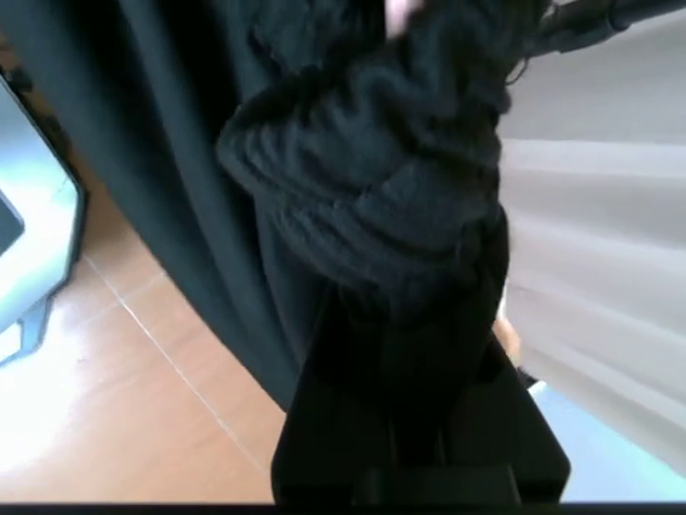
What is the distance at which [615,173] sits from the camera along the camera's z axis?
2.130 feet

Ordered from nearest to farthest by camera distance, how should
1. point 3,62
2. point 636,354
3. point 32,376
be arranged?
1. point 3,62
2. point 636,354
3. point 32,376

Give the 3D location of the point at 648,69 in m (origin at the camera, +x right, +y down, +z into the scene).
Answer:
(0.366, -0.226, 0.537)

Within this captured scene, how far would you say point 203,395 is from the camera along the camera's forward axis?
1161 millimetres

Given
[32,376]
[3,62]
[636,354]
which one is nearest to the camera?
[3,62]

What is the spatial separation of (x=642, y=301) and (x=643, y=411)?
13.66 inches

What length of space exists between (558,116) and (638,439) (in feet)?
2.512

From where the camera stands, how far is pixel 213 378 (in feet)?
3.805

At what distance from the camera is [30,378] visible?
1034mm

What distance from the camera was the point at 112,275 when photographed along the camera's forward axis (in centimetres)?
102.0

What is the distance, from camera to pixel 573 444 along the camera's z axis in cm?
110.3

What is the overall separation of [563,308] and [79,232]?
3.232 ft

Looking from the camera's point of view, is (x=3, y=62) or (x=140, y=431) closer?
(x=3, y=62)

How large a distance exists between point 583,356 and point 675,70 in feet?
2.395

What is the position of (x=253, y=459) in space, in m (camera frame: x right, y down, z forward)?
(-0.240, 0.542, 1.233)

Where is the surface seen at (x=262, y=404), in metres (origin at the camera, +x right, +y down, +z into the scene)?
(-0.213, 0.387, 1.217)

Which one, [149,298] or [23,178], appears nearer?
[23,178]

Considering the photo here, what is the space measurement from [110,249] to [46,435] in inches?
18.74

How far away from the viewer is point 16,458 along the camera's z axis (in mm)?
1065

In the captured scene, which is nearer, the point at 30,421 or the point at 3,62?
the point at 3,62

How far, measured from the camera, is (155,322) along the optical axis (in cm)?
108.0

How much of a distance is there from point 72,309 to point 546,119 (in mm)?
1016

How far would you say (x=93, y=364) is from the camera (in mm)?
1064
